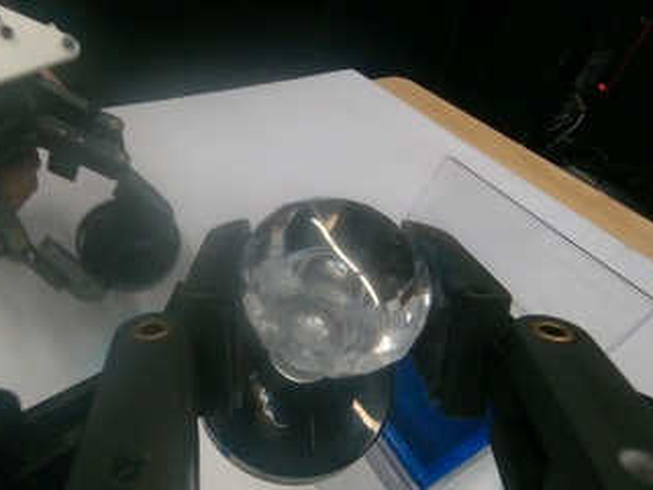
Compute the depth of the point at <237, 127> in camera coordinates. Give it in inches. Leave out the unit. 18.2
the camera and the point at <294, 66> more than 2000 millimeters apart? no
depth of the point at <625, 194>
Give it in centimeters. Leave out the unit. 178.2
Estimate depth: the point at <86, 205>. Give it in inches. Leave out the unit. 13.3
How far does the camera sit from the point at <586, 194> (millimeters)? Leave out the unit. 498
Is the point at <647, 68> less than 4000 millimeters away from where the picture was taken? yes
